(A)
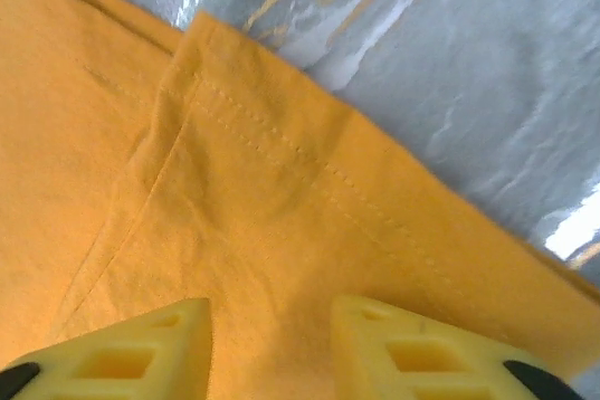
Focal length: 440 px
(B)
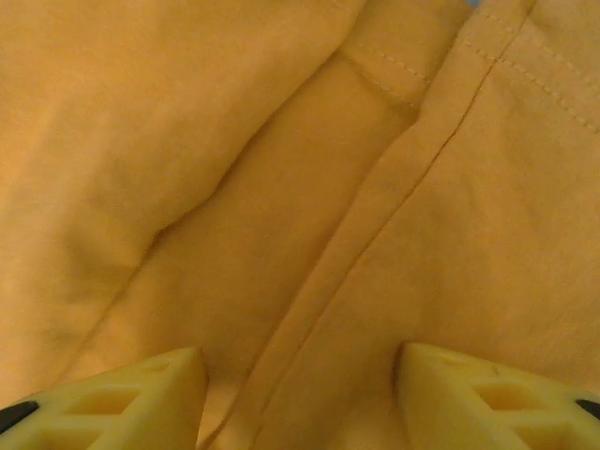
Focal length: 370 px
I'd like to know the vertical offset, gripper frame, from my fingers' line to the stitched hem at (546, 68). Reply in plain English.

In the gripper frame, the vertical correction needed to align with the stitched hem at (546, 68) is 0.069m up.

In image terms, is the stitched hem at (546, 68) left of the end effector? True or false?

false

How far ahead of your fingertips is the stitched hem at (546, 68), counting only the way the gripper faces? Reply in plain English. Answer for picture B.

The along-axis distance from the fingertips to the stitched hem at (546, 68) works out to 0.024m.

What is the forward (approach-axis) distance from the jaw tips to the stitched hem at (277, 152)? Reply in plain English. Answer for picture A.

Along the gripper's pointing direction, the stitched hem at (277, 152) lies ahead of the fingertips by 0.034m.

